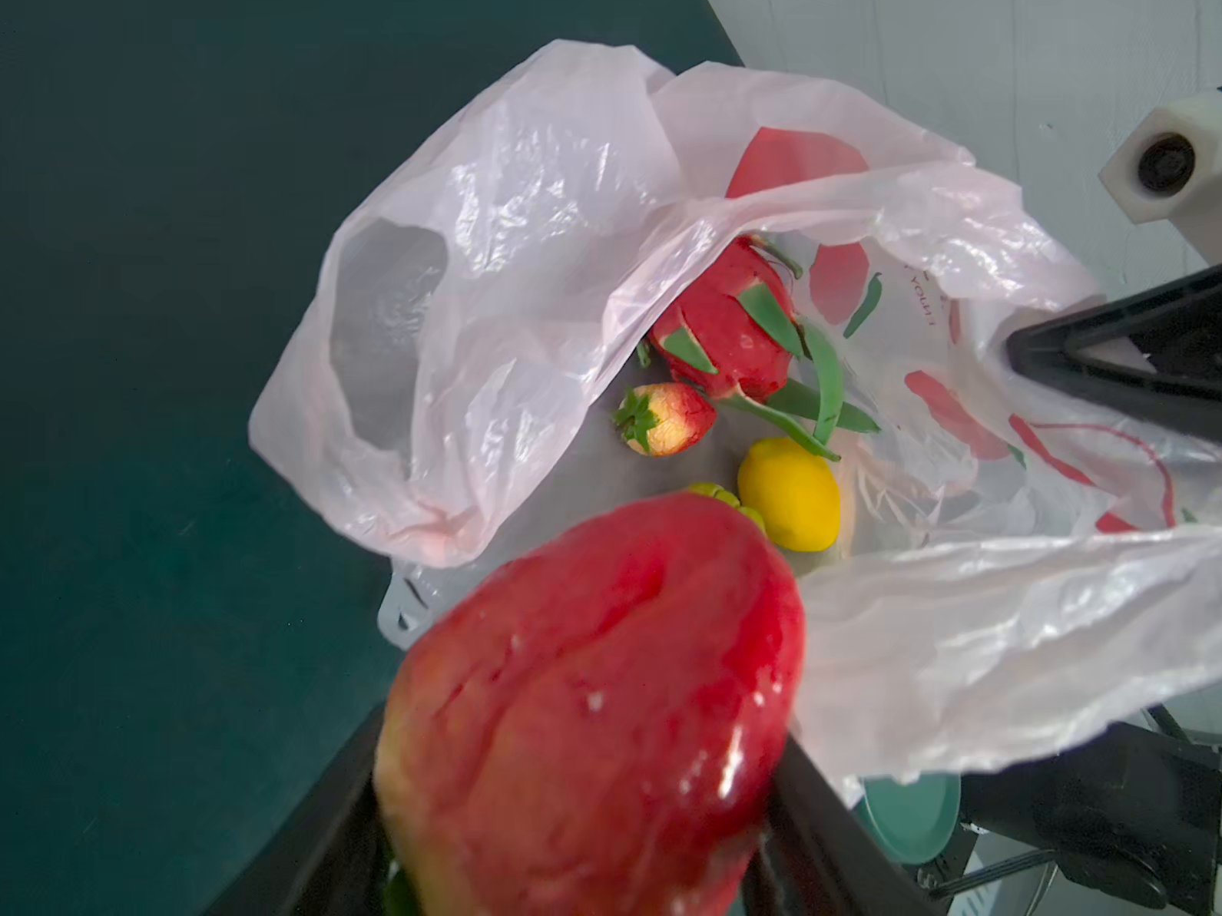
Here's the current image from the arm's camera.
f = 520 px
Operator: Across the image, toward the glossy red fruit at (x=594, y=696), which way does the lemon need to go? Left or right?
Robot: left
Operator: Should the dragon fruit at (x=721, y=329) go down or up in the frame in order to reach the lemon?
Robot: down
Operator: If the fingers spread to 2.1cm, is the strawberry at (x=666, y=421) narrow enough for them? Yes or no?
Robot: no
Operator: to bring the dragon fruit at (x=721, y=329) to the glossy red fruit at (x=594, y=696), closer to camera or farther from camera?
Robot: closer
